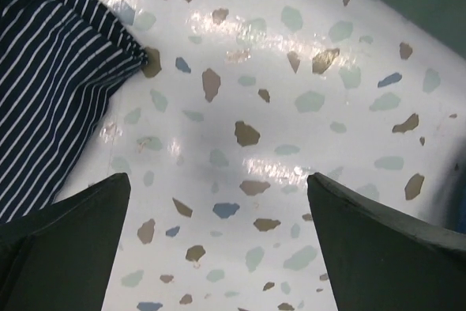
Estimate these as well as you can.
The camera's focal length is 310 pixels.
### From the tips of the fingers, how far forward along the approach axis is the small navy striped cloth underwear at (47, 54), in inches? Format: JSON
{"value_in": 3.1}

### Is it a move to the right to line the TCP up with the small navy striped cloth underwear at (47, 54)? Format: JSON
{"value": false}

